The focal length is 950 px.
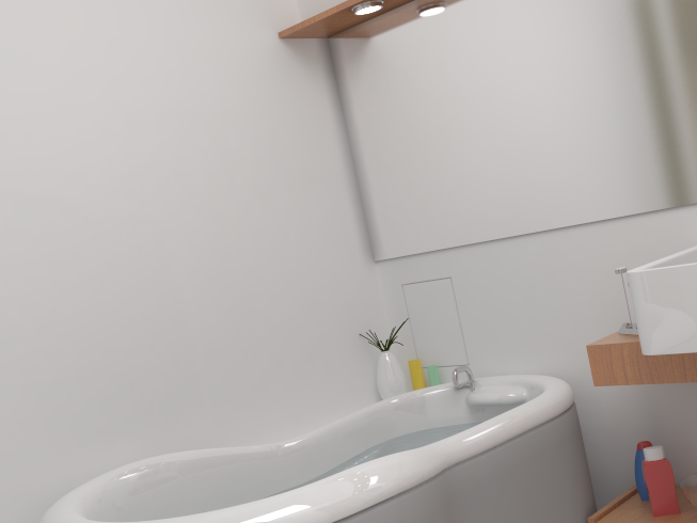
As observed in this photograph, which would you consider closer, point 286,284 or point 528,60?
point 528,60

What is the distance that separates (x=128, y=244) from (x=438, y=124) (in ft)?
3.98

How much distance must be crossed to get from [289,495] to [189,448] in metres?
1.05

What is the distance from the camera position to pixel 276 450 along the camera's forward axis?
9.57 feet

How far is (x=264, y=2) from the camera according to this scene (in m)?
3.49

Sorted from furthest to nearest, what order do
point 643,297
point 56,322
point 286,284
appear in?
point 286,284 > point 56,322 > point 643,297

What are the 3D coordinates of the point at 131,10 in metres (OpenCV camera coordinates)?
(-0.70, -0.81, 3.05)

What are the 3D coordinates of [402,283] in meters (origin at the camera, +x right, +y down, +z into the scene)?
(0.21, 0.09, 3.68)

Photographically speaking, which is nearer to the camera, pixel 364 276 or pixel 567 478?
pixel 567 478

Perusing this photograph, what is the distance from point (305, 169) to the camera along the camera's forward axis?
139 inches

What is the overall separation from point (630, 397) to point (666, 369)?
504 millimetres

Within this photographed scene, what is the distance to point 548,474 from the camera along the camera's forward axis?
2789 millimetres

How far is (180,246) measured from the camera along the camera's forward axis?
10.0 ft

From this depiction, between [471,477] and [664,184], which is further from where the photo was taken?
[664,184]

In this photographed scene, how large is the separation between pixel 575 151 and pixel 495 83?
370 mm

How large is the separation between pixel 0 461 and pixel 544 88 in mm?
2032

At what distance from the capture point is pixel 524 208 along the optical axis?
326cm

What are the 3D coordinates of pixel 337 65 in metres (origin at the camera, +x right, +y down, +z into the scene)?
(-0.04, -0.76, 3.70)

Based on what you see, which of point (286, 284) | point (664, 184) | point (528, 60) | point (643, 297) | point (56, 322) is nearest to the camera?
point (643, 297)

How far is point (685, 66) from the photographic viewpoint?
112 inches

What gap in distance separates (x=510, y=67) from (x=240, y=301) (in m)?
1.19

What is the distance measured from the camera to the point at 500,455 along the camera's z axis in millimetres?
2653

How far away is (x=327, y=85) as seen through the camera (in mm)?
3678
